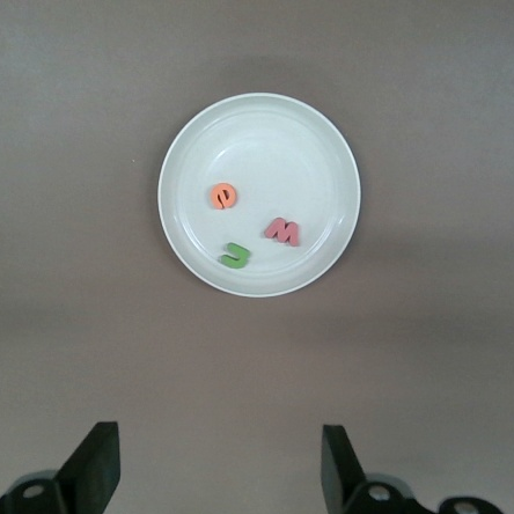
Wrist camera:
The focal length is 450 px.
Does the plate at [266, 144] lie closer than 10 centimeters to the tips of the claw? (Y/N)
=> N.
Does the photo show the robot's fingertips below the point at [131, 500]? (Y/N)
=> N.
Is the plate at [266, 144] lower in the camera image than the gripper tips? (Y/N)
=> N.
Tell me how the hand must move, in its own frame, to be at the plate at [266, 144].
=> 2.7 centimeters to the right / 16.0 centimeters up / 30.0 centimeters forward.
